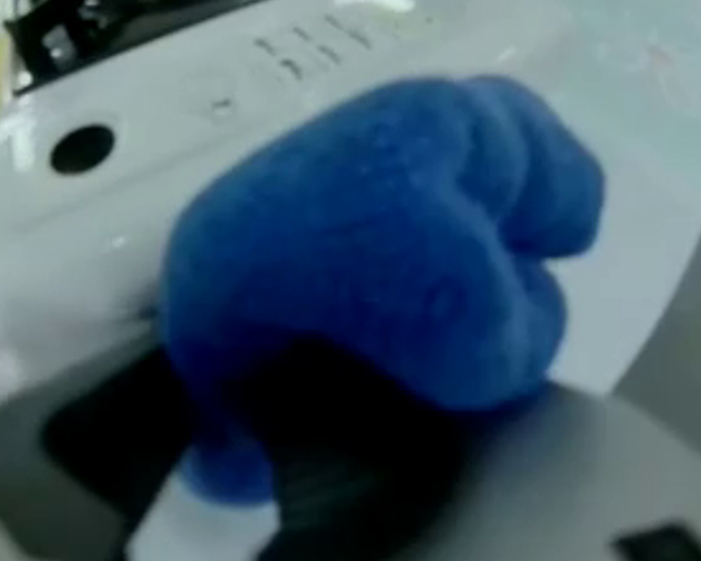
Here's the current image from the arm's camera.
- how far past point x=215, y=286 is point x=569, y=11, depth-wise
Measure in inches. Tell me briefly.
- 7.9 in more distance.
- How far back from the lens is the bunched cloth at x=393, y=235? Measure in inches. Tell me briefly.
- I'd say 3.3 in.
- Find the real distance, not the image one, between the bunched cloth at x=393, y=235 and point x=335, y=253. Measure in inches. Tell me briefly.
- Around 0.5 in.
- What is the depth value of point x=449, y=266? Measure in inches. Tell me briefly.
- I'd estimate 3.4 in.
